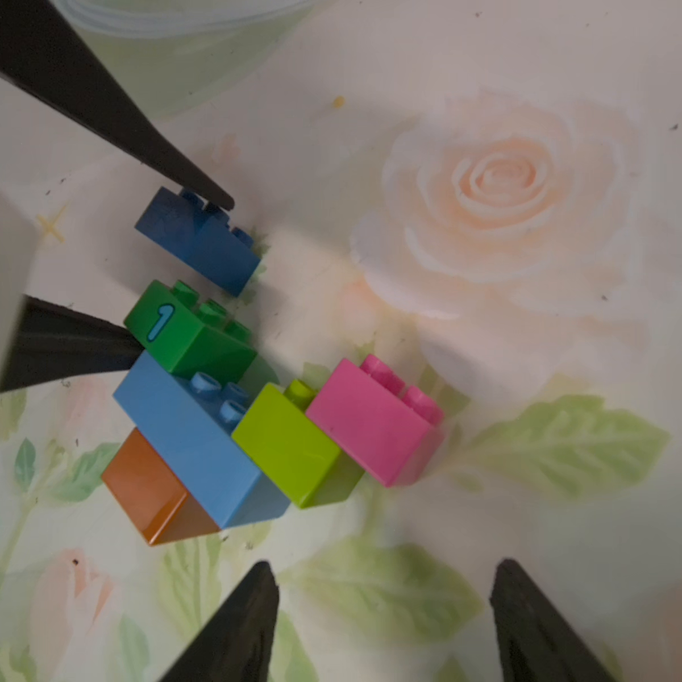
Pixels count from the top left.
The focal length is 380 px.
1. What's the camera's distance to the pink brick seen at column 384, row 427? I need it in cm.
10.6
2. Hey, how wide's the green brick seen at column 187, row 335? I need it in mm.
30
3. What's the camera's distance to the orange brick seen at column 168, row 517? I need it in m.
0.120
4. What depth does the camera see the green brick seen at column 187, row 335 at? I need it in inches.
5.1
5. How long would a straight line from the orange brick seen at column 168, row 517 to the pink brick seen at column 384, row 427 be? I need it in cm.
7.5
